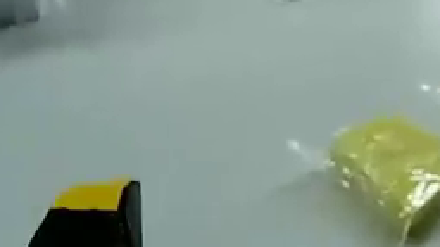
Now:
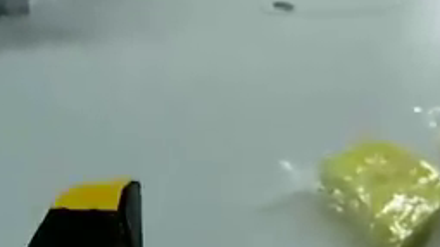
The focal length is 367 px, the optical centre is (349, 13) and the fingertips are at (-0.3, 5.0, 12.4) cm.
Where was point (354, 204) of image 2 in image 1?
[362, 182]
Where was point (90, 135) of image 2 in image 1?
[100, 133]
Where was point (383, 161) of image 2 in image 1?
[392, 138]
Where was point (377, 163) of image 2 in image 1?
[385, 139]
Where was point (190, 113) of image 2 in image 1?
[199, 104]
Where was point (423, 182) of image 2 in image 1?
[432, 158]
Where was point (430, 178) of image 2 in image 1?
[439, 154]
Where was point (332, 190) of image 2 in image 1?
[340, 168]
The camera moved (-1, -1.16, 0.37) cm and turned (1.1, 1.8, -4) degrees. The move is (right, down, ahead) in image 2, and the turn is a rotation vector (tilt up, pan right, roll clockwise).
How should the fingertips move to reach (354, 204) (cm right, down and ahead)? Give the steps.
Match in image 1: (362, 182)
Lens distortion: large, but it has little effect on this depth
With the camera's turn undone = (362, 182) rotated by (-1.1, -1.8, 4) degrees = (338, 191)
Parallax in x = 338 - 354 = -16 px
Pixels from centre = 338 - 349 = -11 px
Depth = (focal length * move right - pixels from centre * move ahead) / parallax = (367 * (-1) - (-11) * 0.37) / (-16) = (-367 - (-4.07)) / (-16) = -362.93 / (-16) = 22.7 cm
Right of the camera: about 0.4 cm
Down from the camera: about 13.1 cm
From the fingertips = (right, down, depth) - fingertips = (0.4, 13.1, 22.7) - (-0.3, 5.0, 12.4) = (0.7, 8.1, 10.3) cm
Between the fingers? no
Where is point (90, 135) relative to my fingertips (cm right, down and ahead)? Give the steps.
Match in image 1: (100, 133)
Lens distortion: too large to triangulate
Depth: about 24.8 cm
Right of the camera: about -22.6 cm
Down from the camera: about 10.7 cm
From the fingertips = (right, down, depth) - fingertips = (-22.6, 10.7, 24.8) - (-0.3, 5.0, 12.4) = (-22.3, 5.7, 12.4) cm
Between the fingers? no
